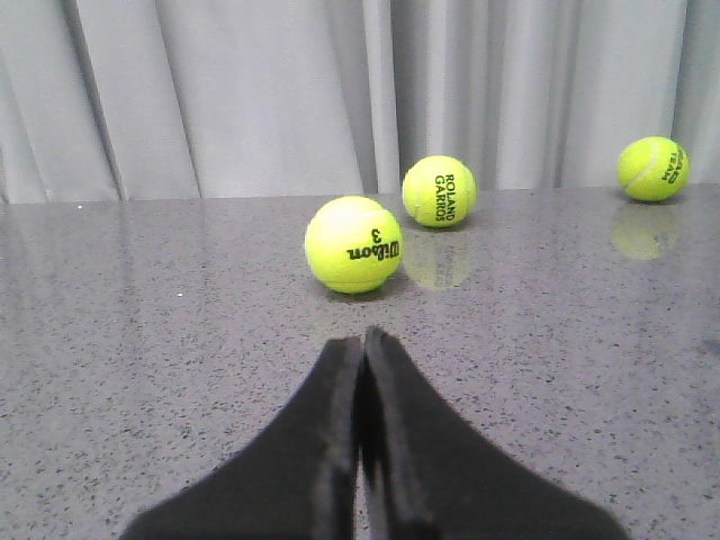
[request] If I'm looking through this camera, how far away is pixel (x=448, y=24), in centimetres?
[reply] about 58.4 centimetres
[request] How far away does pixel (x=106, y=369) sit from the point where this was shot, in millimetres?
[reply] about 320 millimetres
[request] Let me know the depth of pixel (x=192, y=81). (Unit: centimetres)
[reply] about 62.6 centimetres
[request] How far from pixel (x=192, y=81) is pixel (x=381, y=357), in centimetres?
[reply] about 59.2 centimetres
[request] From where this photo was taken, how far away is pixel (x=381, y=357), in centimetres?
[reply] about 10.7 centimetres
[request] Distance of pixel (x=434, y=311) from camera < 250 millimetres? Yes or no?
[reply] no
